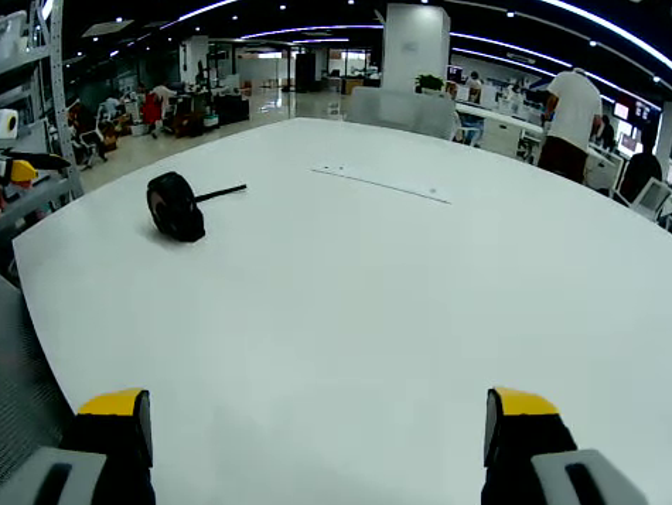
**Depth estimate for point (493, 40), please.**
The camera is 4502 millimeters from point (493, 40).

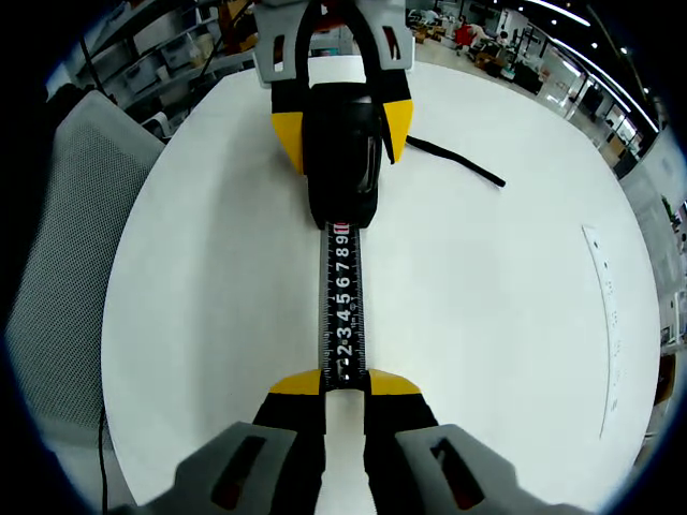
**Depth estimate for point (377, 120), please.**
The camera is 106 millimeters from point (377, 120).

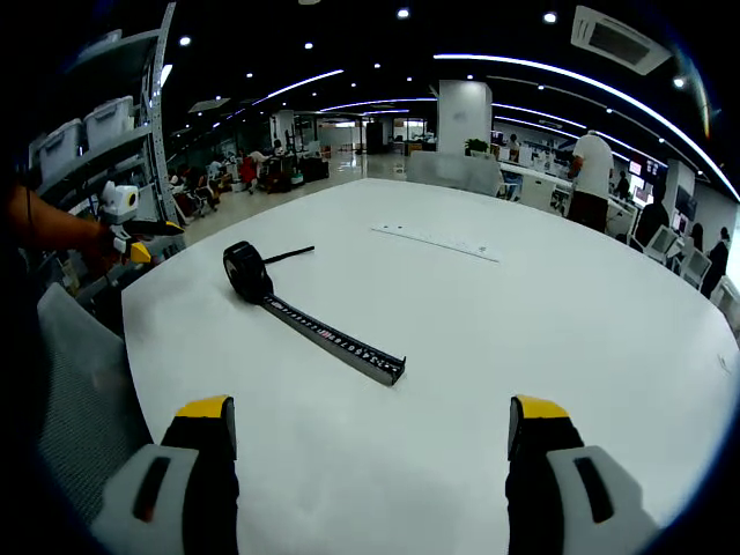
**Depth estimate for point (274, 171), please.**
The camera is 4481 millimeters from point (274, 171).

